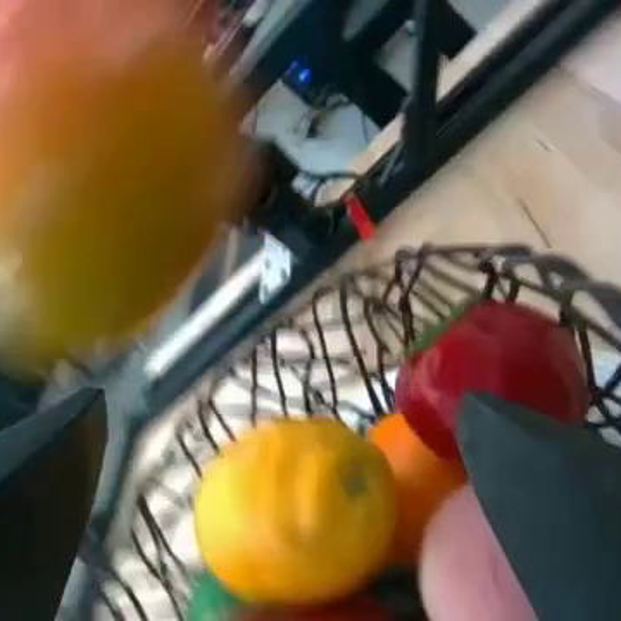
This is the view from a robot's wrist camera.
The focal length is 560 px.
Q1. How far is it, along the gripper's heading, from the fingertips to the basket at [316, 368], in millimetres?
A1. About 391 mm, forward only.

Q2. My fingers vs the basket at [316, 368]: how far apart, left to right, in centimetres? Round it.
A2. For the basket at [316, 368]: 7 cm to the right.

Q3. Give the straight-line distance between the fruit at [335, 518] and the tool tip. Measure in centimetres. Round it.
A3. That's about 12 cm.

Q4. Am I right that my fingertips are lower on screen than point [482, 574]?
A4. No.

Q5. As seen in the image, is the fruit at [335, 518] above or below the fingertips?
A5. In the image, the fruit at [335, 518] is below the fingertips.

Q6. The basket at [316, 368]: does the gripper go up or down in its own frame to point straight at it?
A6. For pointing at the basket at [316, 368], the required vertical shift in the gripper's own frame is down.

